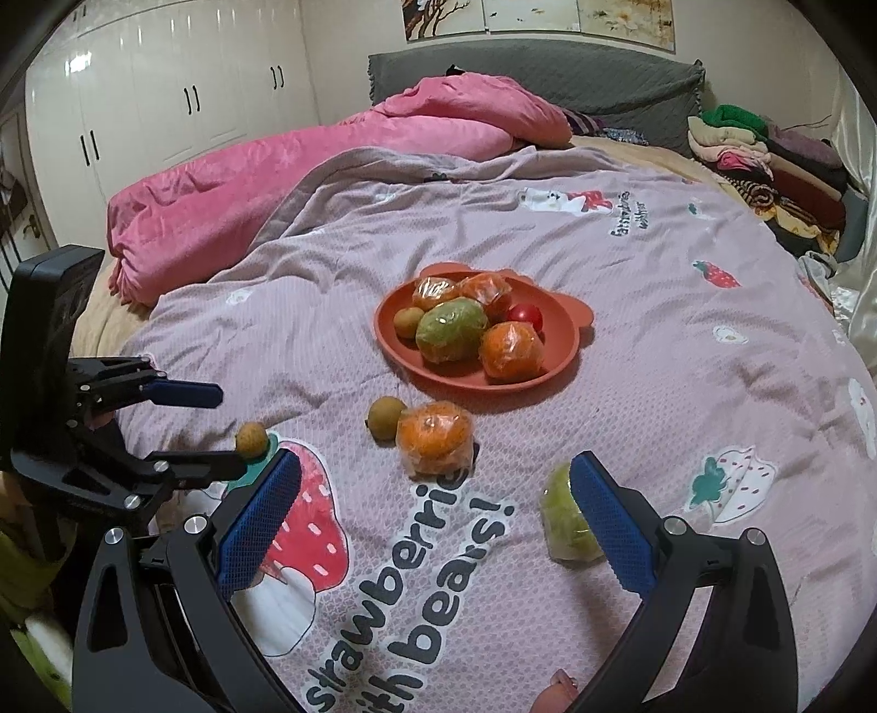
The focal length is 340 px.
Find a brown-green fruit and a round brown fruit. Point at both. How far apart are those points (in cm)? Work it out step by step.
Brown-green fruit: pixel (385, 418), depth ≈ 19.8 cm
Round brown fruit: pixel (252, 437), depth ≈ 19.6 cm
Gap across the image ≈ 9.2 cm
Depth gap = 19.8 − 19.6 = 0.2 cm
Distance = √(gap across the image² + depth gap²) = √(9.2² + 0.2²) = 9.2 cm
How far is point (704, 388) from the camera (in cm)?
18.0
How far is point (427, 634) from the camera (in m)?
0.117
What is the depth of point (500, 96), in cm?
74.9
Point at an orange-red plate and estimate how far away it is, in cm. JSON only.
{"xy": [559, 357], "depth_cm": 21.8}
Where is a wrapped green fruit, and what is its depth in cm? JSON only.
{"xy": [562, 516], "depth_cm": 13.4}
